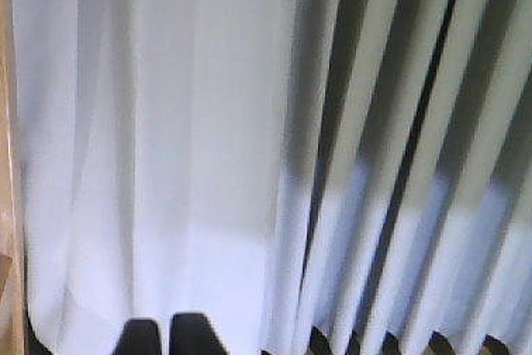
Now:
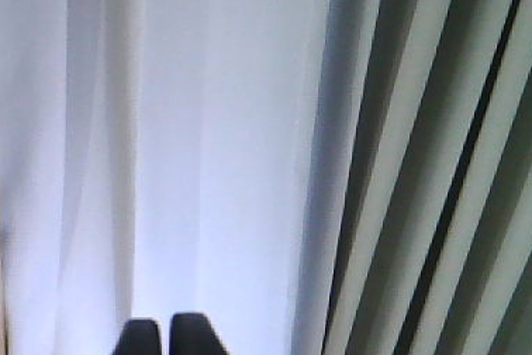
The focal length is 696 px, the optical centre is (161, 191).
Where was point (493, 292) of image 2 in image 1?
[451, 228]
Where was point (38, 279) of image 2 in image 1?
[53, 206]
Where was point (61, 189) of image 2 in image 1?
[72, 127]
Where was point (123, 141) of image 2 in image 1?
[126, 82]
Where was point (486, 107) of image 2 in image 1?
[439, 60]
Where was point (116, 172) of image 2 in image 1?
[120, 110]
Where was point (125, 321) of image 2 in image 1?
[128, 242]
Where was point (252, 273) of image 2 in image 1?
[237, 202]
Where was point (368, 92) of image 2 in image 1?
[338, 47]
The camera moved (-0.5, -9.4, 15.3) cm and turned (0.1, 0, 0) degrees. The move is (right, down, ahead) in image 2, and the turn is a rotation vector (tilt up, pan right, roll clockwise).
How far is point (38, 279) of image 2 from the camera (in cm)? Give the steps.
In image 1: (53, 206)
Lens distortion: small
Without the rotation = (53, 206) rotated by (-0.1, 0, 0) degrees = (53, 207)
Disparity in y = 207 - 279 = -72 px
Pixels from centre = 207 - 191 = 16 px
Depth = (focal length * move down - pixels from centre * move ahead) / disparity = (696 * (-9.4) - 16 * 15.3) / (-72) = (-6542.4 - 244.8) / (-72) = -6787.2 / (-72) = 94.3 cm
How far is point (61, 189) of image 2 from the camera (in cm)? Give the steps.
In image 1: (72, 127)
Lens distortion: small
Without the rotation = (72, 127) rotated by (-0.1, 0, 0) degrees = (72, 128)
Disparity in y = 128 - 189 = -61 px
Pixels from centre = 128 - 191 = -63 px
Depth = (focal length * move down - pixels from centre * move ahead) / disparity = (696 * (-9.4) - (-63) * 15.3) / (-61) = (-6542.4 - (-963.9)) / (-61) = -5578.5 / (-61) = 91.5 cm
